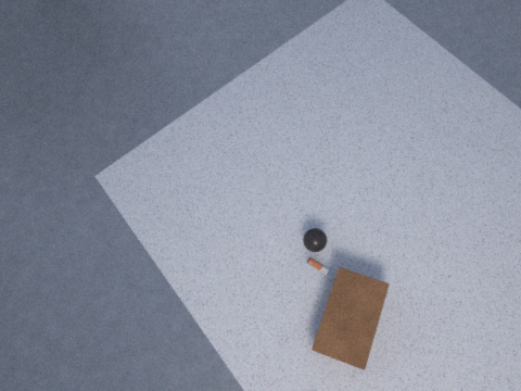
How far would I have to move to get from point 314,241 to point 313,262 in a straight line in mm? 65 millimetres
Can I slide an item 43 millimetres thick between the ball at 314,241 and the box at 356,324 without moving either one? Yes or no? Yes
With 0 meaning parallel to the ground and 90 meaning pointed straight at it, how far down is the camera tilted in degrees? 67 degrees
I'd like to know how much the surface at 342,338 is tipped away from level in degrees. 0 degrees
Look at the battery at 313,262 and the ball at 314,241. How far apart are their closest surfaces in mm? 16 millimetres
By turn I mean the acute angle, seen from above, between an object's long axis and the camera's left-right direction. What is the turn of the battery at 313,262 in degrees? 35 degrees
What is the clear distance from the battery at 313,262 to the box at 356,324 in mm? 23 millimetres
